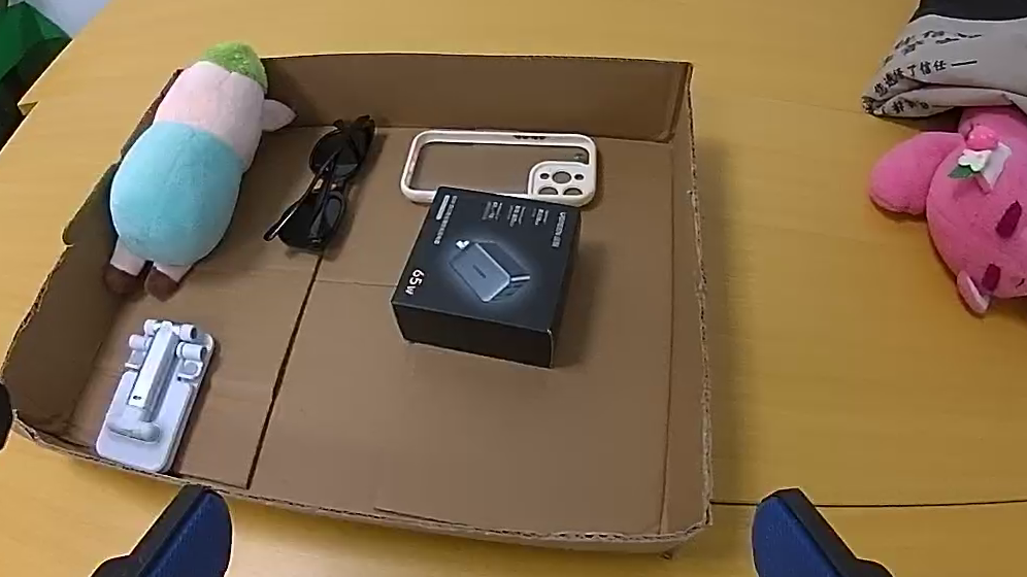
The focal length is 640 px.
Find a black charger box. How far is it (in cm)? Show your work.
Position in the image: (490, 274)
Edges: (409, 258), (568, 289)
Span in the image = sqrt((568 - 409)**2 + (289 - 258)**2) = 162 px
Real span ~ 10.1 cm
Distance from the camera = focal length * real span / span in the image = 640 * 10.1 / 162 = 39.9 cm
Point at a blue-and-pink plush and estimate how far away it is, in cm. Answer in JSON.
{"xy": [181, 182], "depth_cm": 39.7}
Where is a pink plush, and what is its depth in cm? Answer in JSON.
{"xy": [1006, 213], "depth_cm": 34.8}
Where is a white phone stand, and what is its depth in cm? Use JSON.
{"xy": [155, 394], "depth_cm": 37.4}
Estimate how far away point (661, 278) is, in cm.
43.5
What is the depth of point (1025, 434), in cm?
34.6
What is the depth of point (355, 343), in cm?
41.7
